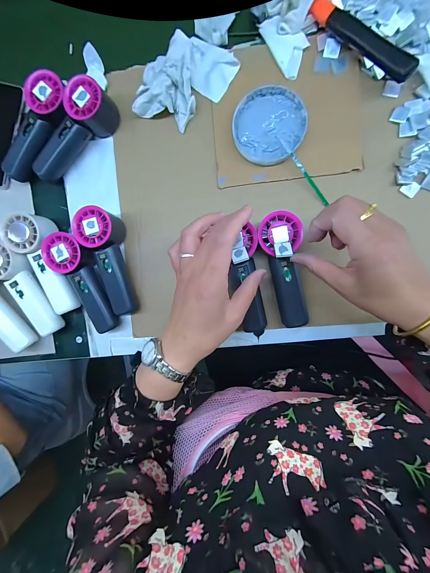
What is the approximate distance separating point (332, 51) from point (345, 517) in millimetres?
512

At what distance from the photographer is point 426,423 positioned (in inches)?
8.14

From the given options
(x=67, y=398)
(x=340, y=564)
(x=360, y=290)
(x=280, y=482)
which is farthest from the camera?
(x=67, y=398)

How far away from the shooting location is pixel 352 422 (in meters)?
0.224

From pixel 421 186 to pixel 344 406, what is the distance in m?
0.320

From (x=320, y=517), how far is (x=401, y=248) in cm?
21.5

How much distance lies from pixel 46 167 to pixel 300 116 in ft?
1.243

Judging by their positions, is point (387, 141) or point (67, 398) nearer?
point (387, 141)

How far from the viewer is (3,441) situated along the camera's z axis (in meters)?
0.391

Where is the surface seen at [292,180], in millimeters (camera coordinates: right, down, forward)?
(111, -151, 352)

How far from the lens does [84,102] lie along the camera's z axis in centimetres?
33.6

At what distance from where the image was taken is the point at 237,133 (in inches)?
13.98

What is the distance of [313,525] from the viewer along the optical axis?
0.518ft

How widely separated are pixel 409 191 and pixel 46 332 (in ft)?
1.875

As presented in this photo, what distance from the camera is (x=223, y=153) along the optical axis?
0.368 m

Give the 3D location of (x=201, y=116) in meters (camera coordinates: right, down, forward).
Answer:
(-0.021, -0.255, 0.368)

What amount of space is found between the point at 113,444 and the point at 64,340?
0.211 metres

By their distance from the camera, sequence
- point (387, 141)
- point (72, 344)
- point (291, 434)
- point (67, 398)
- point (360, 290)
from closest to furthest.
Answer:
point (291, 434) < point (360, 290) < point (387, 141) < point (72, 344) < point (67, 398)

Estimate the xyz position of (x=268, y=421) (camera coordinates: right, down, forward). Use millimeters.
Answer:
(49, 125, 229)

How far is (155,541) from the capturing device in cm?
18.7

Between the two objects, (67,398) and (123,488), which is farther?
(67,398)

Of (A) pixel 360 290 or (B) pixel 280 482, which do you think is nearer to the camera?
(B) pixel 280 482

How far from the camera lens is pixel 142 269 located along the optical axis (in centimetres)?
39.0
